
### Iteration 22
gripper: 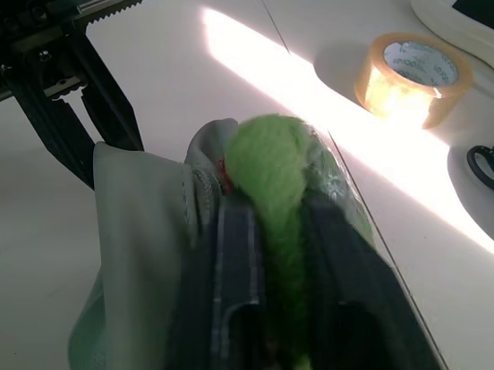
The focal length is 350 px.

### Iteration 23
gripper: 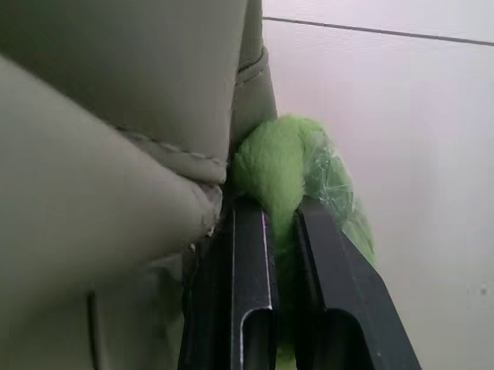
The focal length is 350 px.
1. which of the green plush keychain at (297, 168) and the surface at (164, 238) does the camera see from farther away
The green plush keychain at (297, 168).
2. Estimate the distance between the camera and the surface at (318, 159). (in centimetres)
About 9.0 centimetres.
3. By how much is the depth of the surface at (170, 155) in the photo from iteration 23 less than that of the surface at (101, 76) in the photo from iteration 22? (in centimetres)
9.2 centimetres.
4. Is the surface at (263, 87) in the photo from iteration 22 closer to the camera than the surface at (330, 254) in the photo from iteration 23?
Nope.
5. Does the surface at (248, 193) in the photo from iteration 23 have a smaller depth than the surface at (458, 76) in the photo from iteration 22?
Yep.
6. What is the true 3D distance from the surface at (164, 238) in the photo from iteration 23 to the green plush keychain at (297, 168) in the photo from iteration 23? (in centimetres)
About 3.8 centimetres.
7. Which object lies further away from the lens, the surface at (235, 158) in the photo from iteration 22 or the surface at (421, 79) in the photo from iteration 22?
The surface at (421, 79) in the photo from iteration 22.
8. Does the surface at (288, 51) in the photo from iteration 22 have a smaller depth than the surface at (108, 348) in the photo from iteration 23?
Nope.
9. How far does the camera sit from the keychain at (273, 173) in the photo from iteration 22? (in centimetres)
About 8.1 centimetres.
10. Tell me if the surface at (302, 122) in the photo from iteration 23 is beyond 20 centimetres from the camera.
Nope.
